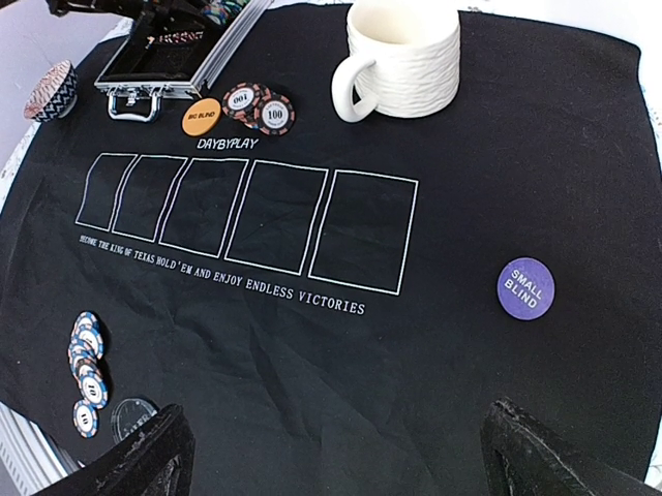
[request] What depth would a depth sensor at the camera report for the spot at 192,423?
[reply] 25.2 cm.
[request] please estimate depth for the spot at 435,228
[reply] 26.5 cm.
[request] distance from camera to the spot at 392,20?
[reply] 26.4 cm.
